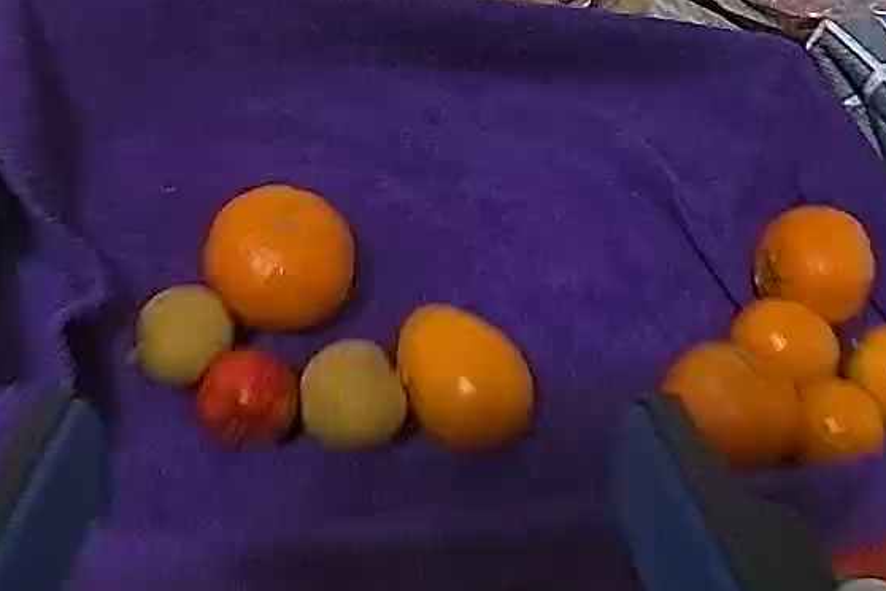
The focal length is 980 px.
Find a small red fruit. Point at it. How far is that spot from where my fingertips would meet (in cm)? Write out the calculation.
Where the fingertips would meet: pixel (360, 409), depth ≈ 13.1 cm
Small red fruit: pixel (245, 394), depth ≈ 23.2 cm
Forward = object depth - fingertip depth = 23.2 - 13.1 = 10.1 cm
Right of the fingertips ≈ -2.8 cm
Down from the fingertips ≈ 2.4 cm
Straight-line distance = sqrt(forward^2 + right^2 + down^2) = sqrt(10.1^2 + (-2.8)^2 + 2.4^2) = 10.8 cm
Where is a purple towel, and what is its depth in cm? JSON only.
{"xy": [472, 89], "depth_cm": 37.2}
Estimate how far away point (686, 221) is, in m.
0.34
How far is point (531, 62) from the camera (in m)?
0.38
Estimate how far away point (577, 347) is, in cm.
29.0
